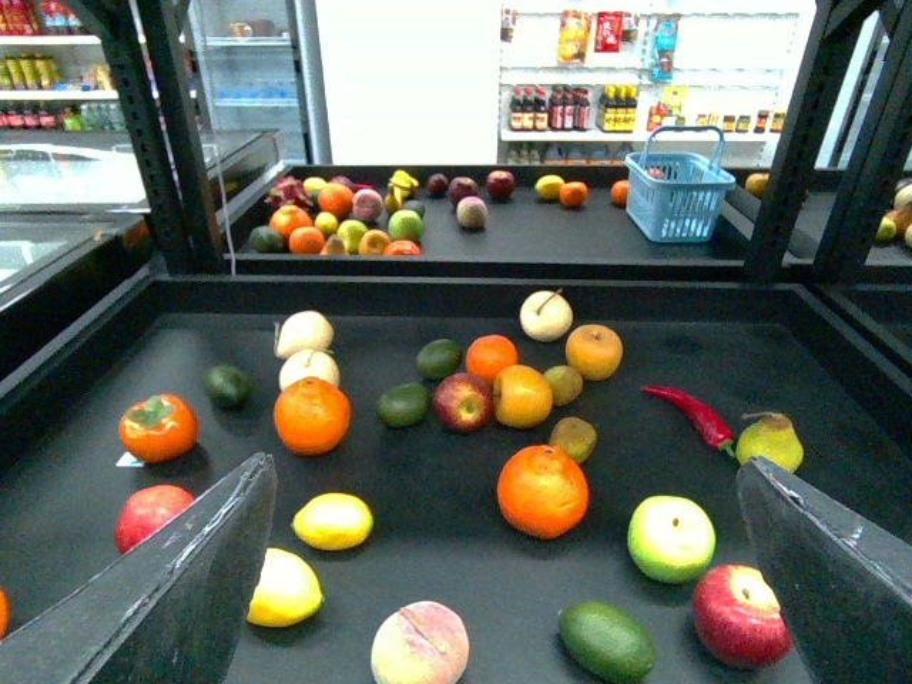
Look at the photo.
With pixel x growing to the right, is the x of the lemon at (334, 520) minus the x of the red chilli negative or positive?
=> negative
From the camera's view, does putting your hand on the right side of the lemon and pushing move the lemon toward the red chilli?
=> no
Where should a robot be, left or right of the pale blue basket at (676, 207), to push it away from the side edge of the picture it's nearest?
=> right
